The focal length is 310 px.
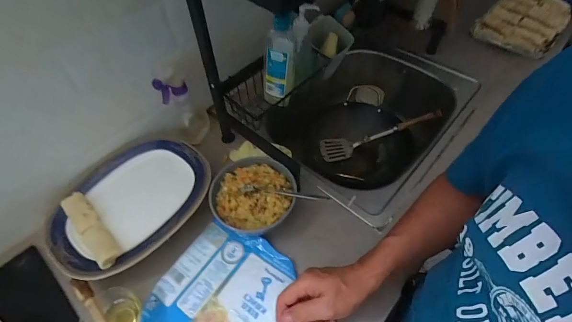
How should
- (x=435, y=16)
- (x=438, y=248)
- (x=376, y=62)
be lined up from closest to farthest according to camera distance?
1. (x=438, y=248)
2. (x=435, y=16)
3. (x=376, y=62)

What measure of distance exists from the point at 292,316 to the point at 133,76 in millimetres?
501

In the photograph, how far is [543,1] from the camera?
88.7 centimetres

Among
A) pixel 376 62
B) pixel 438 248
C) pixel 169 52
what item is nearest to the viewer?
pixel 438 248

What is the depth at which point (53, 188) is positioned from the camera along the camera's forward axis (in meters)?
0.56

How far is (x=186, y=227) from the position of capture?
57.5cm

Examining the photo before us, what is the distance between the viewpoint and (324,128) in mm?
949

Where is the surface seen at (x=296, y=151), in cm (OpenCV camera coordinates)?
(3.0, -2.8, 88.2)

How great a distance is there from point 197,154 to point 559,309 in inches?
22.45

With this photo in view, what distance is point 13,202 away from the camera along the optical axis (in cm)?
53.0

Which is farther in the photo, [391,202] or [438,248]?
[391,202]

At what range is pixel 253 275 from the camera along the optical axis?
0.54 meters

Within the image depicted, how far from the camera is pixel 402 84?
92.2cm

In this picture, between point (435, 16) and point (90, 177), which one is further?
point (435, 16)

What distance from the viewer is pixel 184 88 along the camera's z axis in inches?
25.40

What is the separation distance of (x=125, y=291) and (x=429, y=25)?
3.140 feet

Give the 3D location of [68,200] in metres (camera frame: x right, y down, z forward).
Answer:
(-0.396, 0.071, 0.558)

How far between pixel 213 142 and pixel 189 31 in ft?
0.83

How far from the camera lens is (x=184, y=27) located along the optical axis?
583 mm

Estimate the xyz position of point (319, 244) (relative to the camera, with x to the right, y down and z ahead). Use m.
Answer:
(0.064, 0.157, 0.579)

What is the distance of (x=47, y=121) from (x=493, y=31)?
1.11 m

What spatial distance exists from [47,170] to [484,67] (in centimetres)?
104.4
